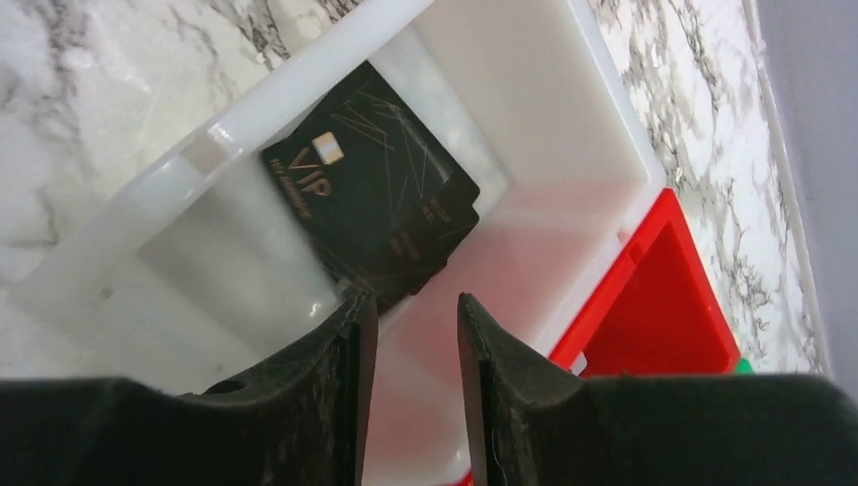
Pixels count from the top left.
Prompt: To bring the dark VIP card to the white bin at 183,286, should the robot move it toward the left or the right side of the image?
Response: left

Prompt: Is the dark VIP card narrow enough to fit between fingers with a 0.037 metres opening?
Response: no

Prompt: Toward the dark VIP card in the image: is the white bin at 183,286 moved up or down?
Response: up

